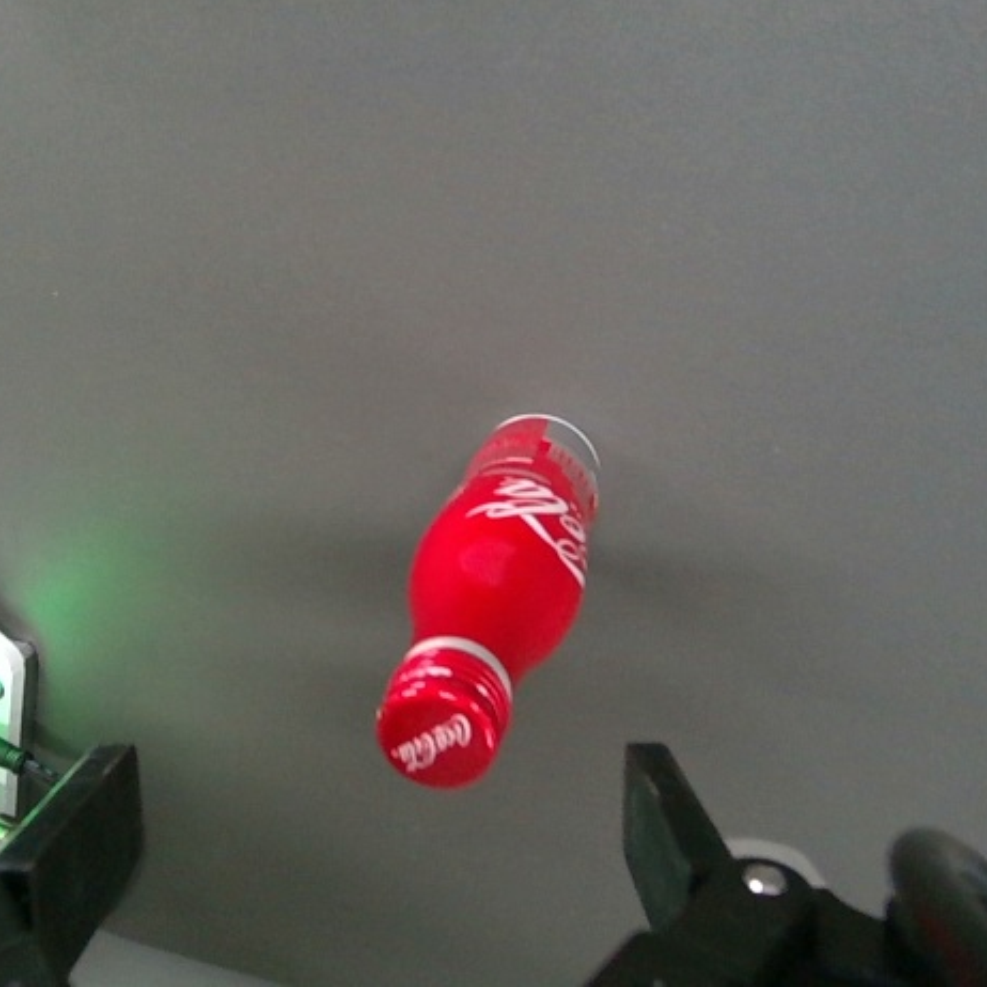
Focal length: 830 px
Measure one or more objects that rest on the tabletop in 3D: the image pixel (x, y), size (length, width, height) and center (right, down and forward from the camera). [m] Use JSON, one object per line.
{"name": "red coca-cola bottle", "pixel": [498, 575], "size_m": [0.042, 0.040, 0.184], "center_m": [0.006, 0.012, 0.254]}

